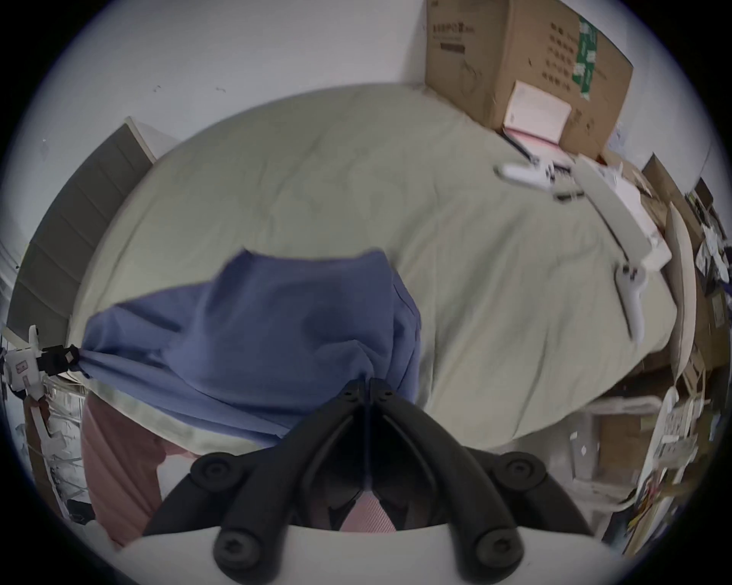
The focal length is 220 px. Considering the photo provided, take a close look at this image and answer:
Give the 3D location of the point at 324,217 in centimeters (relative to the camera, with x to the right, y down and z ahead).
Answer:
(-4.7, -8.6, 23.4)

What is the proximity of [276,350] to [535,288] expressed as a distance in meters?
0.257

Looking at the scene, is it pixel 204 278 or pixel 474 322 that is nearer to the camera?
pixel 474 322

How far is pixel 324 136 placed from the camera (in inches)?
13.56

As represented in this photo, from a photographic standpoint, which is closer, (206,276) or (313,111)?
(206,276)

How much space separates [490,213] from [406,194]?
10.6 centimetres

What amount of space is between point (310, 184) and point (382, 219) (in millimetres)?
124

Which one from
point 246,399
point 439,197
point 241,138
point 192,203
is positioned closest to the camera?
point 246,399

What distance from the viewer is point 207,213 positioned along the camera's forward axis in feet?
0.887

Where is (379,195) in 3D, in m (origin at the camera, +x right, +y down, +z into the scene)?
(0.016, -0.117, 0.244)

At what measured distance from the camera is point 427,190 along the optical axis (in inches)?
9.64

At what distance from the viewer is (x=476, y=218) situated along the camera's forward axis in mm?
219

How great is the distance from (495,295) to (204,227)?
0.379 m

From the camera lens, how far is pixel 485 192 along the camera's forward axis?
0.793 ft

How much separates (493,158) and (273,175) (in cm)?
37.4

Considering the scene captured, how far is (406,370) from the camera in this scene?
157mm

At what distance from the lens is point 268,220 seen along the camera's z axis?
0.788 ft

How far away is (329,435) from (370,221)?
0.675ft

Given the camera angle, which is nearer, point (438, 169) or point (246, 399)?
point (246, 399)

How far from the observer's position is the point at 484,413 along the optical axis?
5.09 inches

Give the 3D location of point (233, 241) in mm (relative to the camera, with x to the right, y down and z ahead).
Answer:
(-162, -63, 229)

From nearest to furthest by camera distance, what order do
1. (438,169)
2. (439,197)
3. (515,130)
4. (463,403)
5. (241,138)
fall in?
(463,403) < (439,197) < (438,169) < (515,130) < (241,138)

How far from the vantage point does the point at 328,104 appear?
46.4 cm
